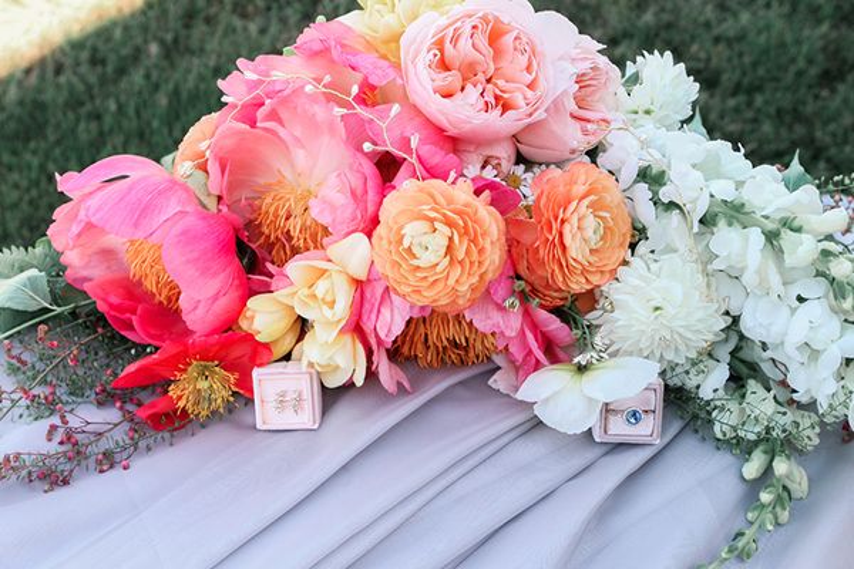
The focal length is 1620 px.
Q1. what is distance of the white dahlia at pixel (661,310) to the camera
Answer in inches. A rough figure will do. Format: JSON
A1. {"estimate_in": 44}

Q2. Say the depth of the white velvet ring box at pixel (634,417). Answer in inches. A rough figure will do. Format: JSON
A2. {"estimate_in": 46}

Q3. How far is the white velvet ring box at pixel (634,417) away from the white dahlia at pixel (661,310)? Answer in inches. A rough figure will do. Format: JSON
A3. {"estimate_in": 3}

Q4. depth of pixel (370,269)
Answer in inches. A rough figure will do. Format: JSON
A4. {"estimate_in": 44}

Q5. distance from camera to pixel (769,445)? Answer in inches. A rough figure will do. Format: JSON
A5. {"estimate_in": 46}

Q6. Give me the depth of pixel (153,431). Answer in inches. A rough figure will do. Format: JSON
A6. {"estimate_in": 46}

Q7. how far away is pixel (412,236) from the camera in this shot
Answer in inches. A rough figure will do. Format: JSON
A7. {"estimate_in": 42}

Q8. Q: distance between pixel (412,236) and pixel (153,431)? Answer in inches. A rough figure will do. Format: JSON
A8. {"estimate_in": 10}

